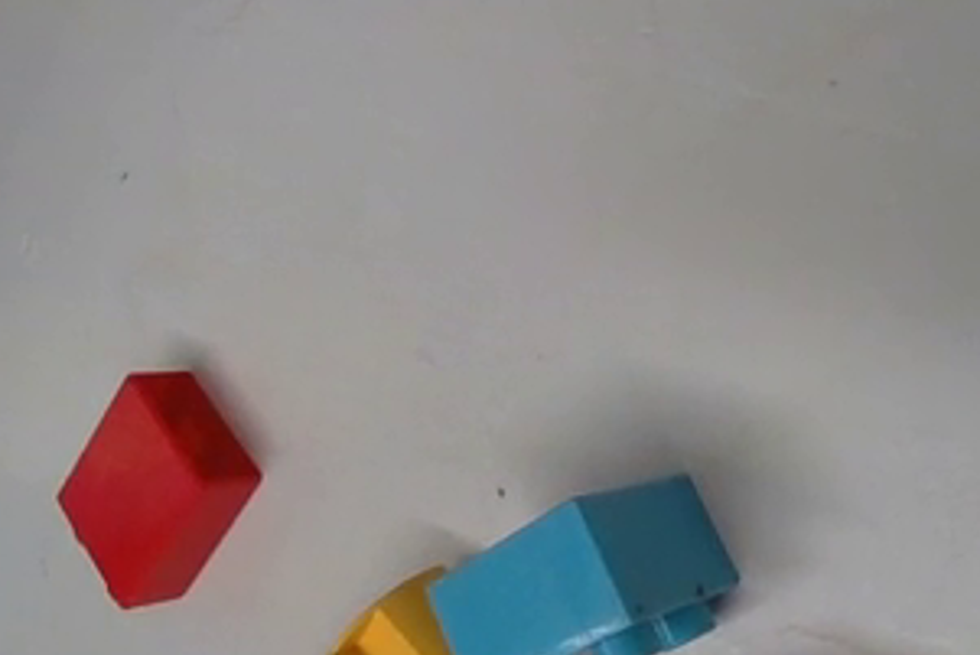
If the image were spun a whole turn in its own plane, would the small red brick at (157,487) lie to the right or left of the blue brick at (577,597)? left
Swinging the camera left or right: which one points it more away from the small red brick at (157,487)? right
